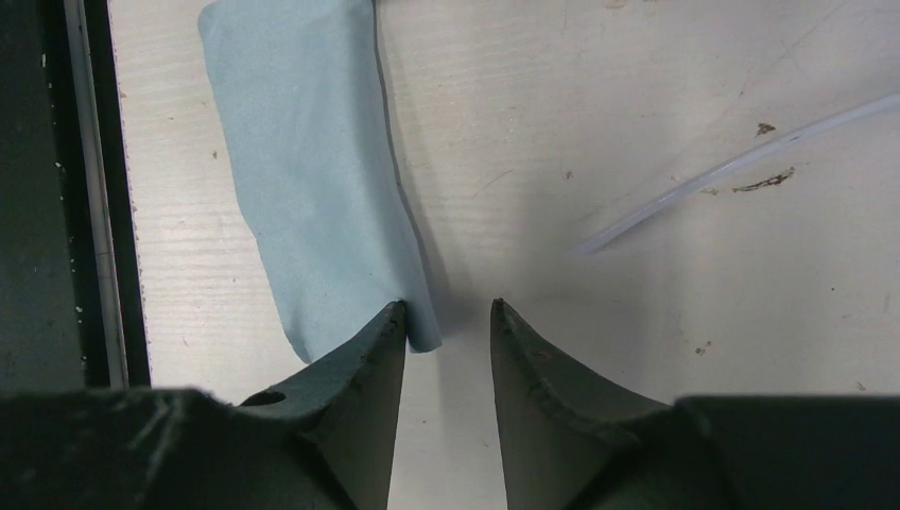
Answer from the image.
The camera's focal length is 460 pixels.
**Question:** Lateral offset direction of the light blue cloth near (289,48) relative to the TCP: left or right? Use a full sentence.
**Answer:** For alignment with the light blue cloth near (289,48), the direction of travel is left.

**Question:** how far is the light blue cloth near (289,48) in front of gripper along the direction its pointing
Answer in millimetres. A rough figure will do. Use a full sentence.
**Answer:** The gripper's remaining advance to be level with the light blue cloth near (289,48) is 82 mm.

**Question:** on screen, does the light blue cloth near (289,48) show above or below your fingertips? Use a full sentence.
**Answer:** In the camera image, the light blue cloth near (289,48) is above the fingertips.

